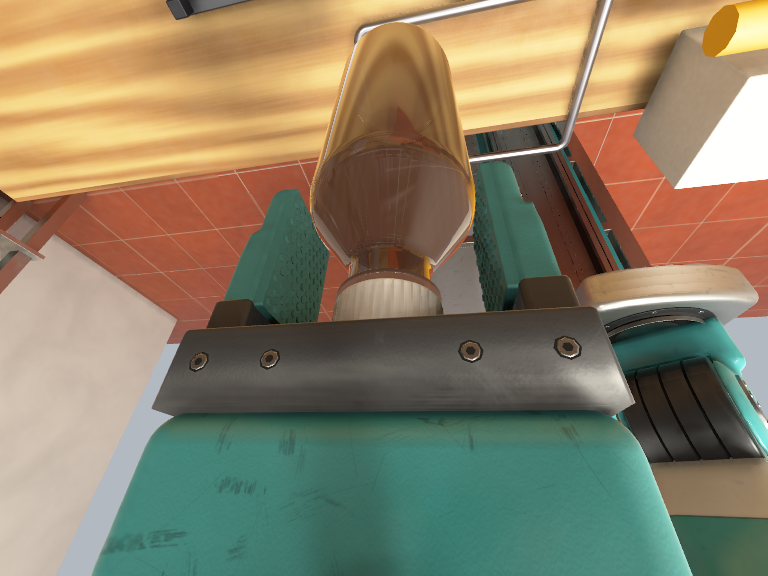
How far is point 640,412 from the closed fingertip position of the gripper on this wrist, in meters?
0.380

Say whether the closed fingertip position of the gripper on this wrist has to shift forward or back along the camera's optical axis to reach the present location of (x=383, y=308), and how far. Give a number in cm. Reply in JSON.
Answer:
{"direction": "back", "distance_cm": 4.7}

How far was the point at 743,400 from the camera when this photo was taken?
0.966 feet

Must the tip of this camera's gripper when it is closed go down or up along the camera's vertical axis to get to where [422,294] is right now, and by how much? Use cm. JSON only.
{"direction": "down", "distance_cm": 3.1}

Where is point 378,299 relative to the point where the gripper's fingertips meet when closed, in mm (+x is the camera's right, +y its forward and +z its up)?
(-5, -45, -33)

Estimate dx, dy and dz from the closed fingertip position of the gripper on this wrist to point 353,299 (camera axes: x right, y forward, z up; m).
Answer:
(-0.012, -0.041, -0.033)

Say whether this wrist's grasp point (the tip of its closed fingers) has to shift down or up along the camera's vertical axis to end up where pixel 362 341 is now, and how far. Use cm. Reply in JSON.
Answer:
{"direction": "down", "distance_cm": 4.1}

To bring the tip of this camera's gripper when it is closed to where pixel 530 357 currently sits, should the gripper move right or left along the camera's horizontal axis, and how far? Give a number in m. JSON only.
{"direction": "right", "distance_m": 0.024}

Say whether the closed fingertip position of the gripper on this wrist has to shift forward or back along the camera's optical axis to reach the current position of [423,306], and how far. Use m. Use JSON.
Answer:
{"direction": "back", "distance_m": 0.043}

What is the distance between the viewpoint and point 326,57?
378 mm

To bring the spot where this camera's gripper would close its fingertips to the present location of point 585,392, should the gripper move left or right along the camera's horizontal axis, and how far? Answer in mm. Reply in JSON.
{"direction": "right", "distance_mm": 32}

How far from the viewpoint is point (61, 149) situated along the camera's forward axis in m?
0.494

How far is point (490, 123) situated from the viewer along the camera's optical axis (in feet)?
1.425

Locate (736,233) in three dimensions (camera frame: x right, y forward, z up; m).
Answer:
(1.739, 1.551, 0.269)

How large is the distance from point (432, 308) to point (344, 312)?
0.024m

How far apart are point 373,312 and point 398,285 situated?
11 mm

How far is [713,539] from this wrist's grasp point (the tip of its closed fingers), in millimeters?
380

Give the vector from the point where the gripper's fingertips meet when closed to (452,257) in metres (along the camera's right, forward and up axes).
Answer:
(0.170, 0.670, 0.048)

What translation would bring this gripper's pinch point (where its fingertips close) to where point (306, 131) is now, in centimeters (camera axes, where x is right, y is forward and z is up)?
(-11.5, 32.6, 19.7)
